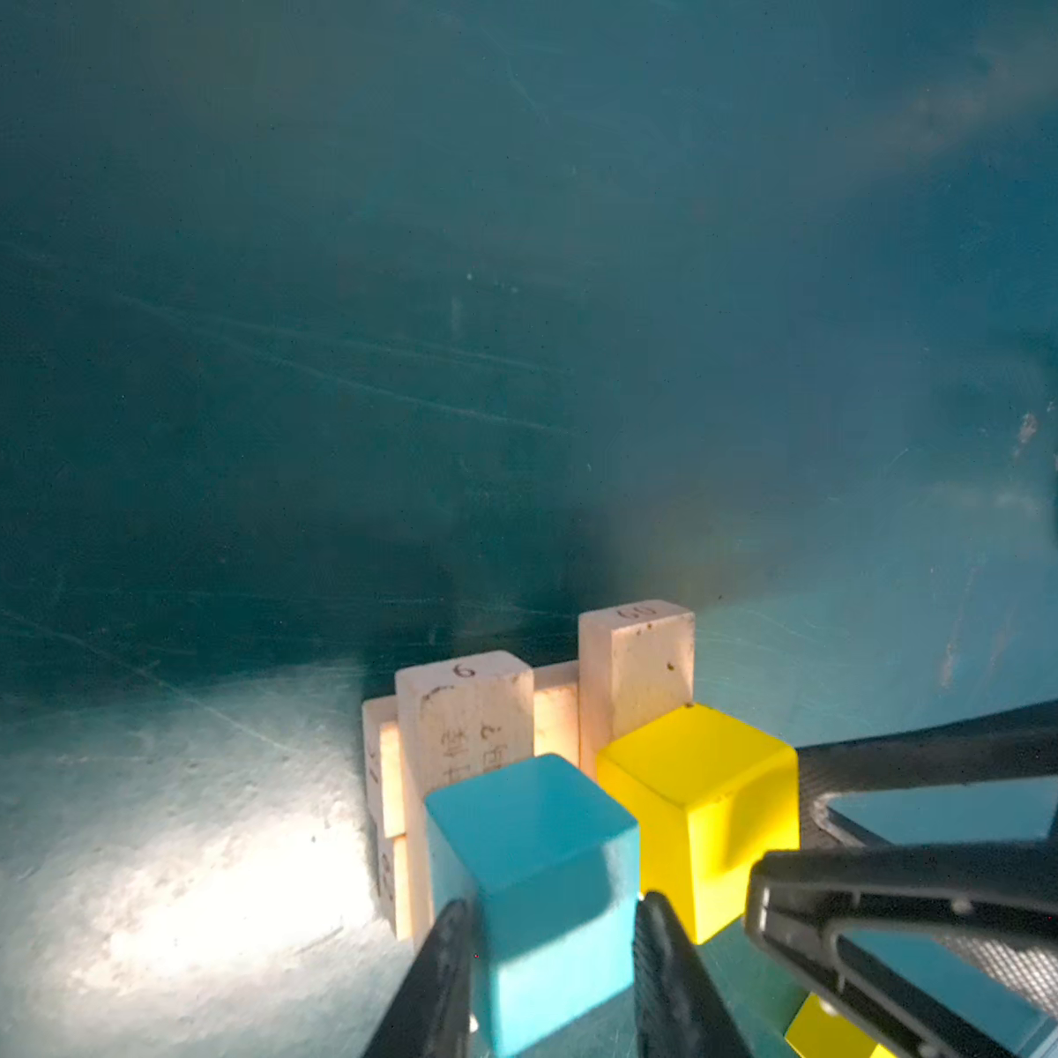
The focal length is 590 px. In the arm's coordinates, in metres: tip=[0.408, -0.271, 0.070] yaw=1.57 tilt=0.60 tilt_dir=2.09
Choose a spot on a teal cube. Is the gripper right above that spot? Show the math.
Teal cube: pixel (532, 823)
Spot straight below the gripper: (546, 926)
Offset right in the image ≈ 0.003 m
Offset up in the image ≈ 0.010 m
Image right, in the arm's axes = (cos(yaw), sin(yaw)) = (cos(1.57), sin(1.57)) = (0.001, 1.000)
Image up, in the arm's axes = (-sin(yaw), cos(yaw)) = (-1.000, 0.001)
Move = offset right × image right + offset up × image up = 0.003 × (0.001, 1.000) + 0.010 × (-1.000, 0.001) = (-0.010, 0.003) m
New position = tip + move = (0.408, -0.271) + (-0.010, 0.003) = (0.398, -0.268) m
Distance to move = √((-0.010)² + 0.003²) = 0.010 m
Lined up (within 0.02 m)? 0.010 < 0.02, so yes
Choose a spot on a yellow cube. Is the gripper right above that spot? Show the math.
Yellow cube: pixel (701, 787)
Spot straight below the gripper: (546, 926)
Offset right in the image ≈ 0.039 m
Offset up in the image ≈ 0.009 m
Image right, in the arm's axes = (cos(yaw), sin(yaw)) = (cos(1.57), sin(1.57)) = (0.001, 1.000)
Image up, in the arm's axes = (-sin(yaw), cos(yaw)) = (-1.000, 0.001)
Move = offset right × image right + offset up × image up = 0.039 × (0.001, 1.000) + 0.009 × (-1.000, 0.001) = (-0.009, 0.039) m
New position = tip + move = (0.408, -0.271) + (-0.009, 0.039) = (0.399, -0.232) m
Distance to move = √((-0.009)² + 0.039²) = 0.040 m
Lined up (within 0.02 m)? 0.040 ≥ 0.02, so no
